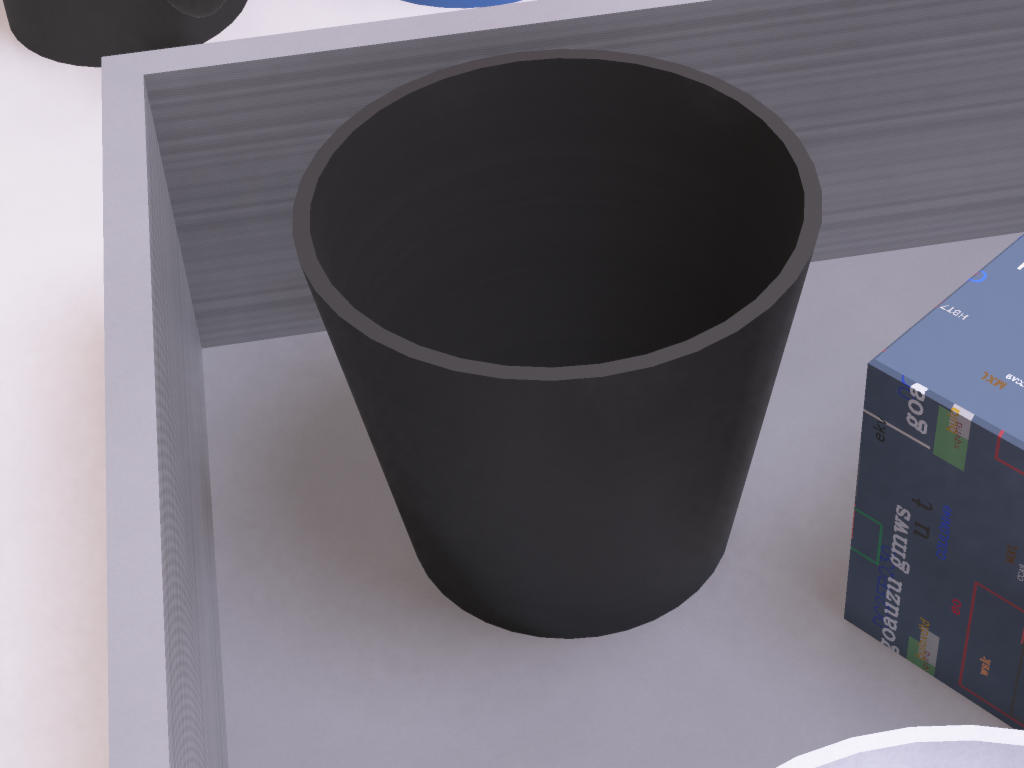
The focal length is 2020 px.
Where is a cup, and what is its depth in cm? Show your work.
Location: (562, 271)
Edge pixels: (445, 595), (605, 51)
Apparent size = sqrt((605 - 445)**2 + (595 - 51)**2) = 567 px
Real size ~ 10.6 cm
Depth = focal length * real size / apparent size = 2020 * 10.6 / 567 = 37.8 cm
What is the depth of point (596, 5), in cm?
40.1
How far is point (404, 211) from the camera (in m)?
0.379
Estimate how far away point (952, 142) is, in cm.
43.4
